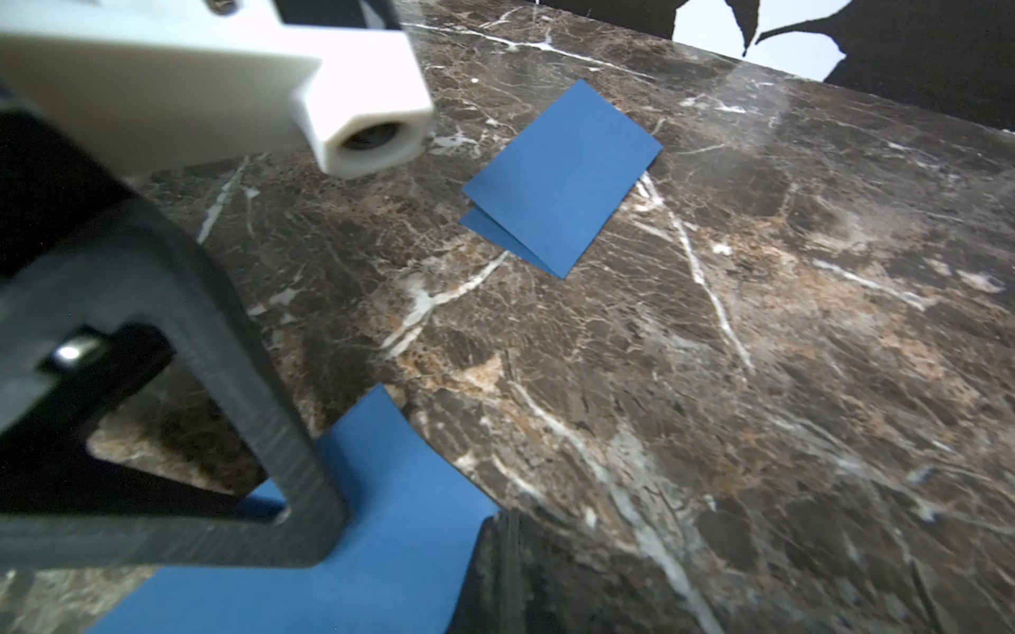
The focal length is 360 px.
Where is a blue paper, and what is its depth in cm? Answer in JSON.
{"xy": [547, 192], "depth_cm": 16.9}
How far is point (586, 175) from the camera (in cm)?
18.2
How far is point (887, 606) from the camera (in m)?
0.095
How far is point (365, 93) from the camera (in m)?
0.077
